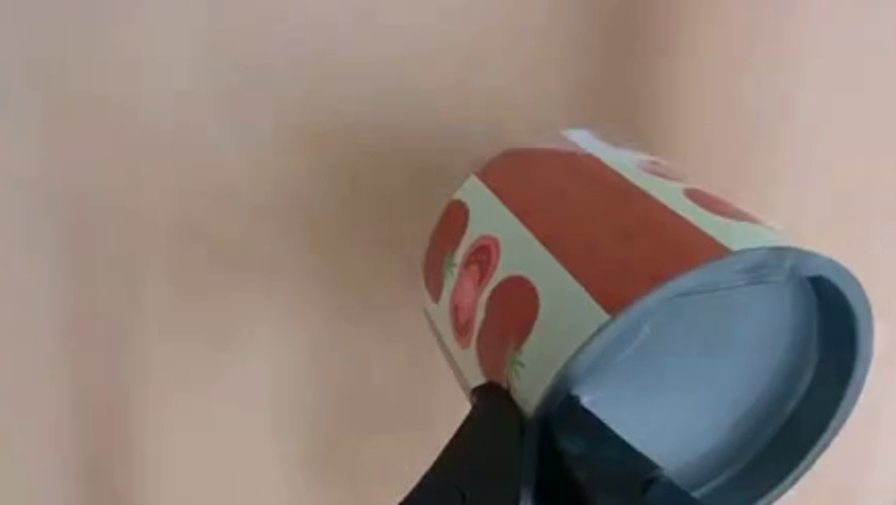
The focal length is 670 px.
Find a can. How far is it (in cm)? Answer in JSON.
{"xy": [622, 294], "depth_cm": 9.6}
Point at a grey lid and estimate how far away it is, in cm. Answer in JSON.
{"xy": [718, 374], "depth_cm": 12.8}
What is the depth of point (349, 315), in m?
0.182
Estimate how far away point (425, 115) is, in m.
0.173
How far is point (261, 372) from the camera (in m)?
0.181
